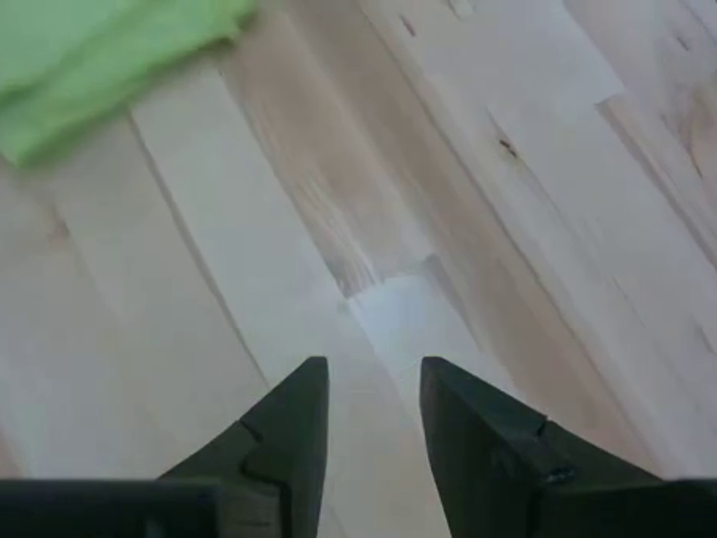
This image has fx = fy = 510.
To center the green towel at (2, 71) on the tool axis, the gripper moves 153 millimeters to the left and 66 millimeters up.
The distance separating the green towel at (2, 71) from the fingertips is 222 millimeters.
